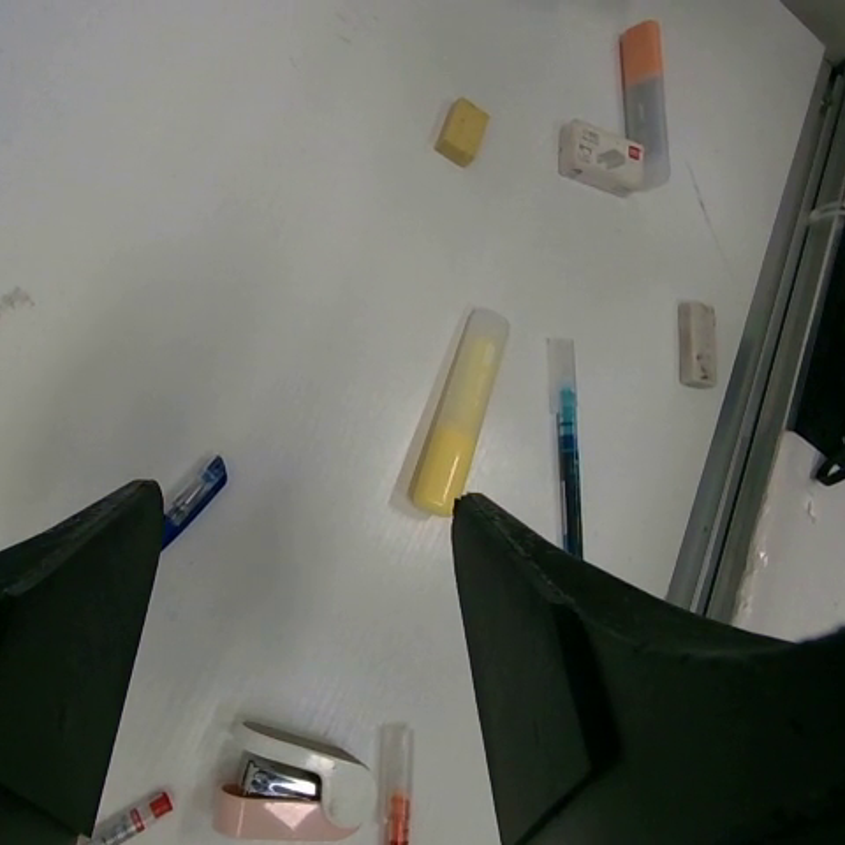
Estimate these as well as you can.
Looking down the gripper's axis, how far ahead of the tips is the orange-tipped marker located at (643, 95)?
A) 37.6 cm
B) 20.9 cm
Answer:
A
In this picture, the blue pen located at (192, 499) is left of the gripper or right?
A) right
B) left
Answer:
B
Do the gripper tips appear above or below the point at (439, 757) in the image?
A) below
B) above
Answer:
B
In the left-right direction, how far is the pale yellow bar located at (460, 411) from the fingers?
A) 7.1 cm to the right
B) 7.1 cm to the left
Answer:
A
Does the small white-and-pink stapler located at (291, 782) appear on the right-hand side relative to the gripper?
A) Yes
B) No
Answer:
B
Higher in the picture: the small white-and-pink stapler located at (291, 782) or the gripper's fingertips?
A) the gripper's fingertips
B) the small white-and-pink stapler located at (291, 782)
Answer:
A
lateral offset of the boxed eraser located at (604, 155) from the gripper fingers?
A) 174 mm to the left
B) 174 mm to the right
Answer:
B
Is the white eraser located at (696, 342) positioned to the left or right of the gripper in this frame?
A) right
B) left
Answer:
A
